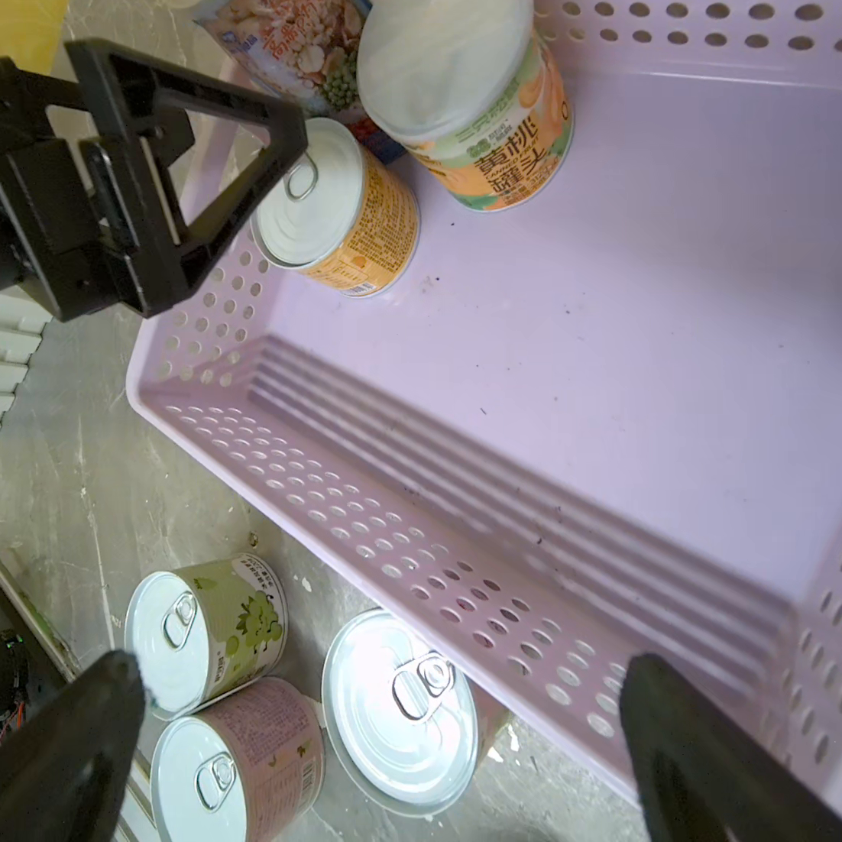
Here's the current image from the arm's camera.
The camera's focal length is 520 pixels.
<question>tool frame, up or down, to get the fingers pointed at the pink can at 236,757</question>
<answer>Down.</answer>
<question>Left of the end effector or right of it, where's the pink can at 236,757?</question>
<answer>Left.</answer>
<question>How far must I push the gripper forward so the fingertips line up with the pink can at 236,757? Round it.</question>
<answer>10 cm.</answer>
